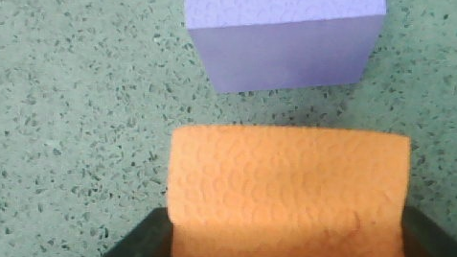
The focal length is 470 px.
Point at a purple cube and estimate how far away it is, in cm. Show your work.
Location: (277, 3)
Edge pixels: (185, 7), (385, 0)
Apparent span = sqrt((385 - 185)^2 + (7 - 0)^2) = 200 px
Real span ≈ 6.0 cm
Depth = focal length * real span / apparent span = 470 * 6.0 / 200 = 14.1 cm
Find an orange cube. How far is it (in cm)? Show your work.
Location: (287, 209)
Edge pixels: (171, 253), (403, 253)
Apparent span = 403 - 171 = 232 px
Real span ≈ 5.1 cm
Depth = focal length * real span / apparent span = 470 * 5.1 / 232 = 10.3 cm
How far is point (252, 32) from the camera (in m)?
0.145
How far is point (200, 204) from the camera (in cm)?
10.8
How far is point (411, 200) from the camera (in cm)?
18.4
